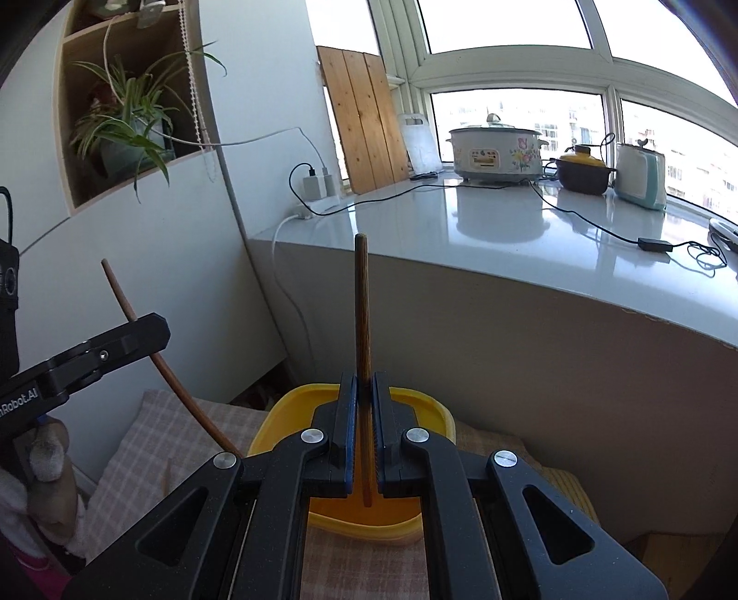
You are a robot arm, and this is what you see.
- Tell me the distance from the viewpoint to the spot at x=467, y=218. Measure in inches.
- Somewhere near 15.5 inches.
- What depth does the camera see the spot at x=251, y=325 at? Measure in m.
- About 0.588 metres from the camera.
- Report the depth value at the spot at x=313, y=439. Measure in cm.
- Close to 7.4 centimetres.
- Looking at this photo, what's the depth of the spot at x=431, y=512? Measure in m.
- Around 0.047 metres.
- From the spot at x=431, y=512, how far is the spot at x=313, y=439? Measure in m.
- About 0.039 metres, straight-line.
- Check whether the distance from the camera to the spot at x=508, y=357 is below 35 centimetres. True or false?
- True.
